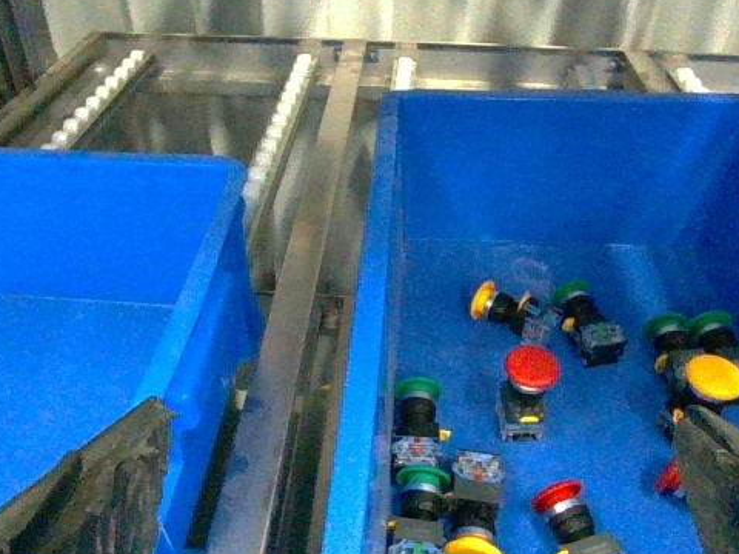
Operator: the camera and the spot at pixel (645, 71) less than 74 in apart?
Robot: Yep.
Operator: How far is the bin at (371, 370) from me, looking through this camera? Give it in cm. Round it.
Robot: 34
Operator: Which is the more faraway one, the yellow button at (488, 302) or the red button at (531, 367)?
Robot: yellow button
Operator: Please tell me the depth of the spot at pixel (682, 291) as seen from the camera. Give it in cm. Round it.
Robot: 62
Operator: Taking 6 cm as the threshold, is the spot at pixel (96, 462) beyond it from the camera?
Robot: Yep.
